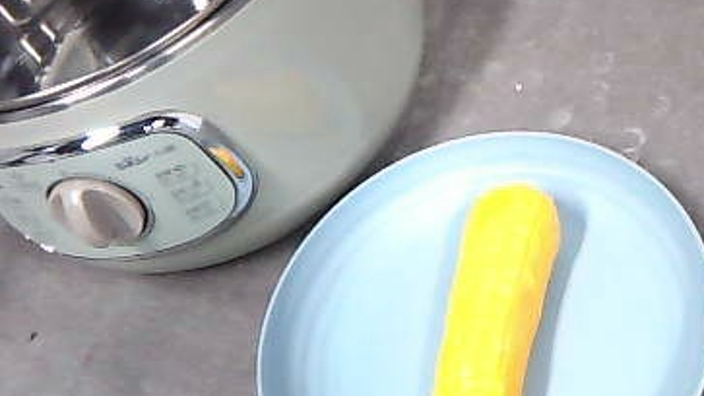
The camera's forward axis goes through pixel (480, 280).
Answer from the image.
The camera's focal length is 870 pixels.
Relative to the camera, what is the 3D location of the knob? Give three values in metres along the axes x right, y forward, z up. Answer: (-0.163, 0.373, 0.030)
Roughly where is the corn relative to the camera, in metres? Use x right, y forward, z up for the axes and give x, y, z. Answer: (0.013, 0.364, 0.015)
